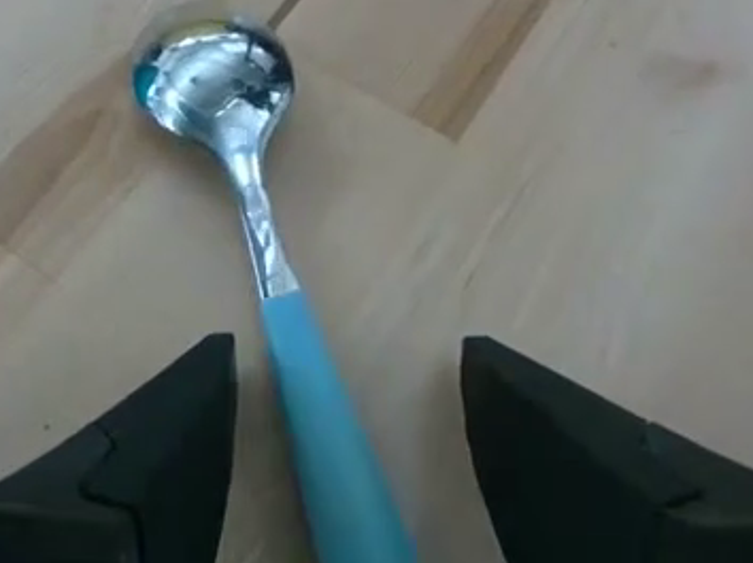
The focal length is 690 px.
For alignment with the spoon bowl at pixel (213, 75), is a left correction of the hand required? Yes.
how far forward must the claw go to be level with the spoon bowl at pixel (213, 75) ~0.030 m.
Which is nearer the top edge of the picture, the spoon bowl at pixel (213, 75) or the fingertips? The spoon bowl at pixel (213, 75).
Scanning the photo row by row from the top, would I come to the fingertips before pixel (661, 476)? Yes.
